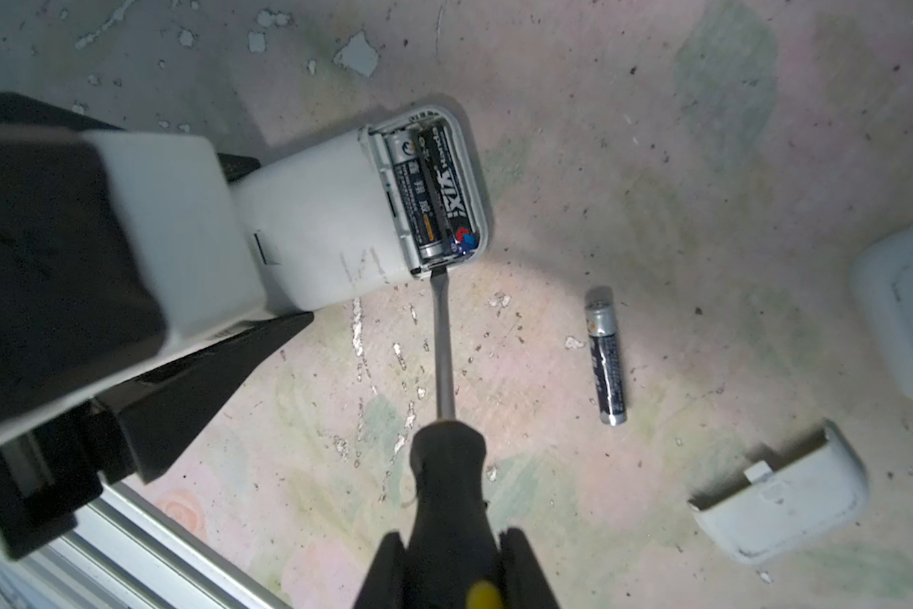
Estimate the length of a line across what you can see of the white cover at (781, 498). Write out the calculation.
Real size ≈ 3.2 cm
Endpoints: (761, 462), (807, 542)
Size in the image = √((807 − 761)² + (542 − 462)²) = 92 px
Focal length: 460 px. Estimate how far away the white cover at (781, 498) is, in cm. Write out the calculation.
Depth = focal length × real size ÷ size in the image = 460 × 3.2 ÷ 92 = 16.0 cm
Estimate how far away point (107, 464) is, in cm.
13.1
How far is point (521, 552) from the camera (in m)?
0.085
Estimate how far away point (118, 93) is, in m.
0.194
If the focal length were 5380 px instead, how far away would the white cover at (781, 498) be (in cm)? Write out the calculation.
Depth = focal length × real size ÷ size in the image = 5380 × 3.2 ÷ 92 = 187.1 cm
